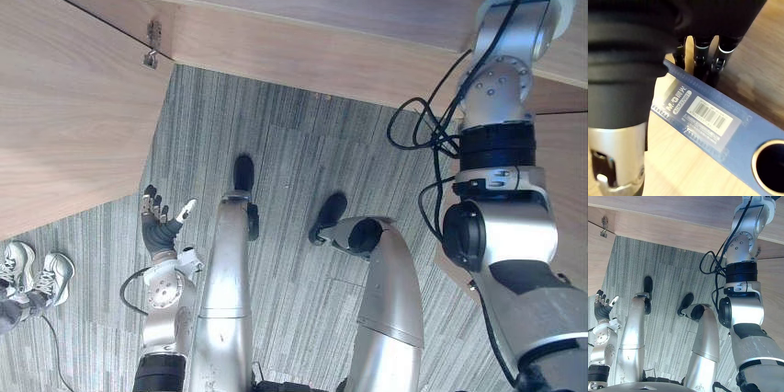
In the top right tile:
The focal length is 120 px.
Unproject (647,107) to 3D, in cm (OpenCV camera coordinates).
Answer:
(-2.0, 0.5, 6.1)

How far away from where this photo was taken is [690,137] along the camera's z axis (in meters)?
0.113

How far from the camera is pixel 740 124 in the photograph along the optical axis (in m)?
0.120

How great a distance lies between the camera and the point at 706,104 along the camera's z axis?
12.4 centimetres

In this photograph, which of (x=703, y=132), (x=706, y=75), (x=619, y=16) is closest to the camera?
(x=619, y=16)

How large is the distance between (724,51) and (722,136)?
78 mm

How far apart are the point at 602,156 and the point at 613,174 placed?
0.036ft

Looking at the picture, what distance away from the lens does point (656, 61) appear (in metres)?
0.054

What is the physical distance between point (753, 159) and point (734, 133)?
0.083ft

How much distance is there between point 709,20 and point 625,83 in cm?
5.8

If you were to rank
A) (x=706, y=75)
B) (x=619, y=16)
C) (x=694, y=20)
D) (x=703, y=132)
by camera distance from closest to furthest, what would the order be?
1. (x=619, y=16)
2. (x=694, y=20)
3. (x=703, y=132)
4. (x=706, y=75)

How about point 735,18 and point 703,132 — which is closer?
point 735,18

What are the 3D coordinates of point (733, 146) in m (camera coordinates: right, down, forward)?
(0.043, 0.044, 0.111)

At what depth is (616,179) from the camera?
0.193ft

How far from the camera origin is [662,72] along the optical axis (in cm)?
5.9

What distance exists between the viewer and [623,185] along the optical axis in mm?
61

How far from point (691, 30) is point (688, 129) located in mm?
81

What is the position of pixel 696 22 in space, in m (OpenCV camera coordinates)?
(0.006, -0.043, 0.072)

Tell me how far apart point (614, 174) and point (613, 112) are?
3.4 centimetres

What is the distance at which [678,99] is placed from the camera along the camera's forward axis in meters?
0.126

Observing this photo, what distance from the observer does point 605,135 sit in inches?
2.08

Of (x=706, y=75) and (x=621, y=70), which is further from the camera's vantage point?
(x=706, y=75)
